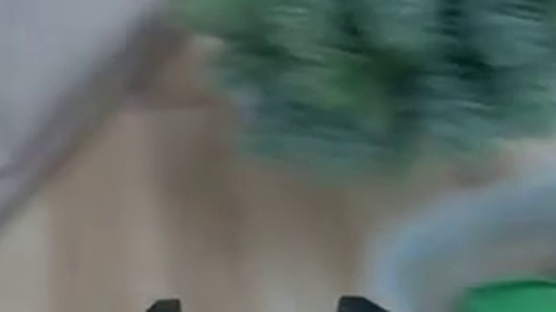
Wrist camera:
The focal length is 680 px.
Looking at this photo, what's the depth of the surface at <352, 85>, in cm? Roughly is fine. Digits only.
20
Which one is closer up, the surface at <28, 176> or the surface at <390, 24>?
surface at <390, 24>
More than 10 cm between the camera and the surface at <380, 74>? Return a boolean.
True
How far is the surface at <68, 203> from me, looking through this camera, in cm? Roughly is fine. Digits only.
28
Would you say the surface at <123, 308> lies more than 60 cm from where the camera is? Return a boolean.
False
